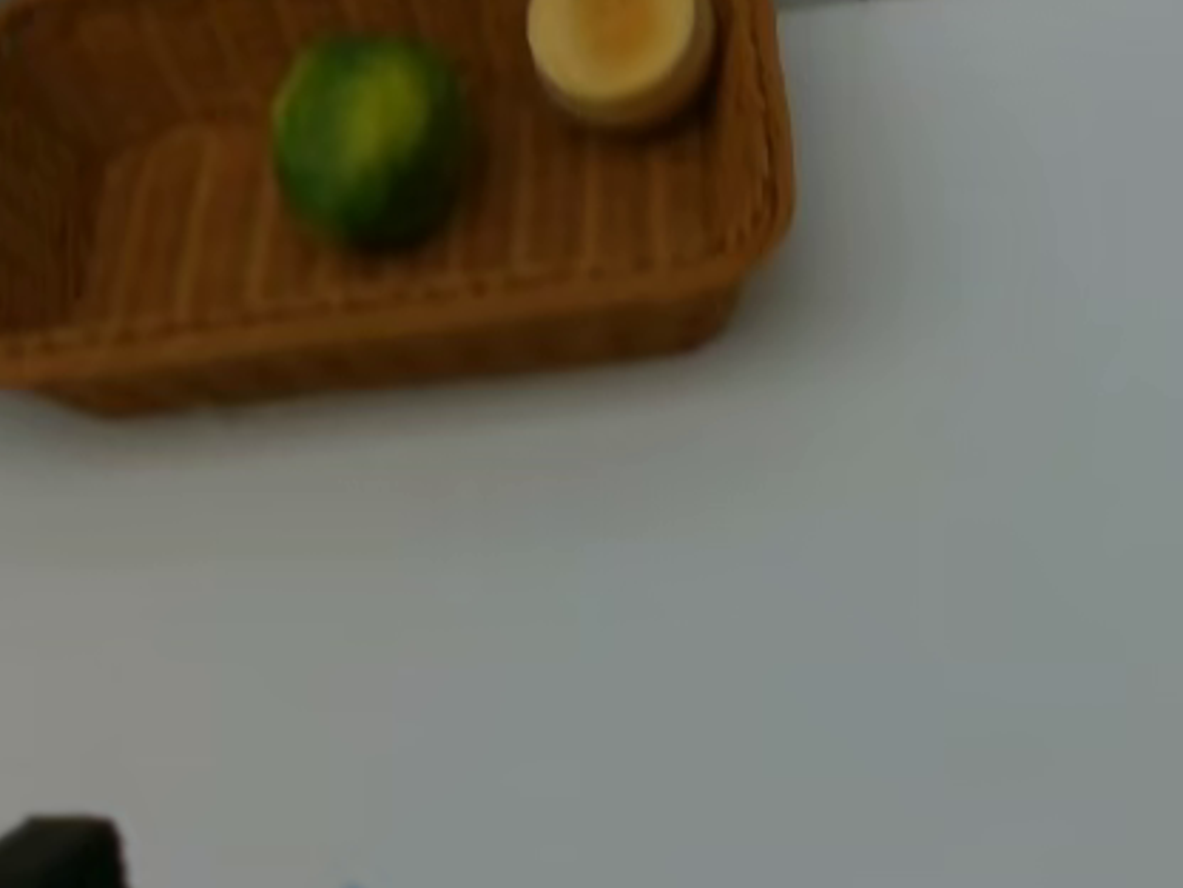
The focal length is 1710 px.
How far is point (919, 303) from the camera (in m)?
0.591
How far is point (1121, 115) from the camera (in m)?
0.636
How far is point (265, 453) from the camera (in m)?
0.582
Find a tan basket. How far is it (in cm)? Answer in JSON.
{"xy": [109, 263], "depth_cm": 63.9}
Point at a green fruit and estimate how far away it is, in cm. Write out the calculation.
Location: (373, 123)
Edge pixels: (371, 38), (371, 246)
Size in pixels = 246 − 38 = 208 px
Physical size ≈ 7.2 cm
Distance from the camera = focal length × physical size ÷ size in pixels = 1710 × 7.2 ÷ 208 = 59.2 cm
